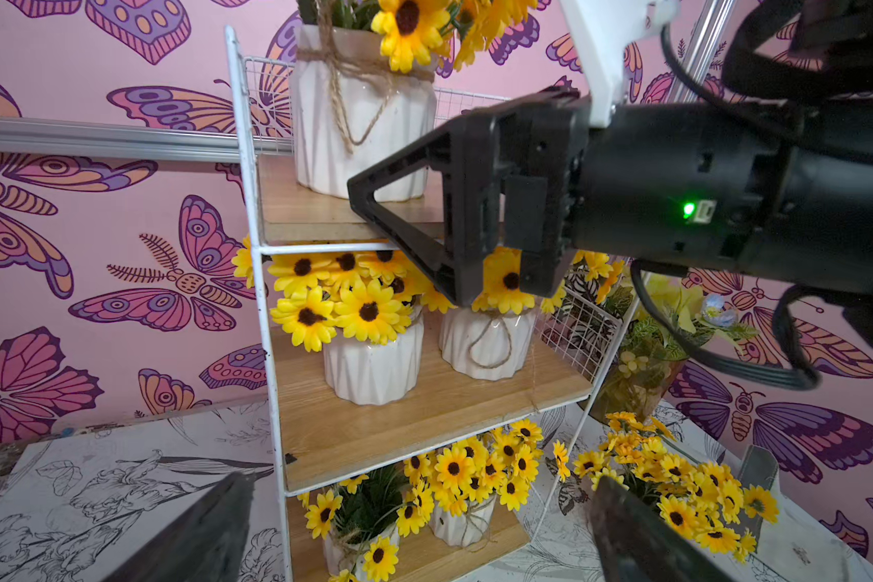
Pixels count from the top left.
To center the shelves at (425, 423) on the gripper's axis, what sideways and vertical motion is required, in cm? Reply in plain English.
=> Go 0.3 cm right and 12.8 cm down.
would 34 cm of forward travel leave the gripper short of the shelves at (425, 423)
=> No.
